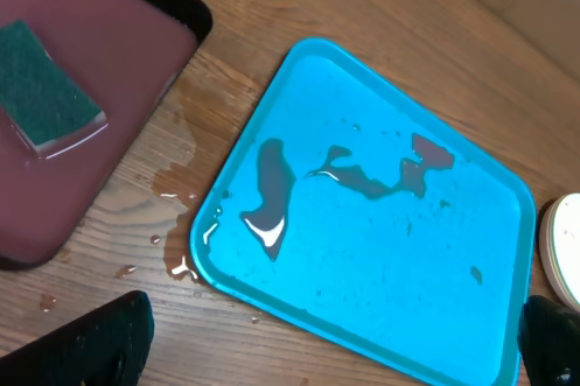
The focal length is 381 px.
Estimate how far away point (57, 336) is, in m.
0.07
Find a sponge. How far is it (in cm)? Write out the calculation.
Position in the image: (32, 83)
Opposite edges: (0, 104), (51, 60)
Span in pixels = √((51 - 0)² + (104 - 60)²) = 67 px
True span ≈ 4.8 cm
Distance = focal length · true span / span in pixels = 381 · 4.8 / 67 = 27.3 cm
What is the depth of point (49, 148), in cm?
28.6
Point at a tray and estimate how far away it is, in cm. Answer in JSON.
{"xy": [138, 36], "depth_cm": 35.4}
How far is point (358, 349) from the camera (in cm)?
37.0
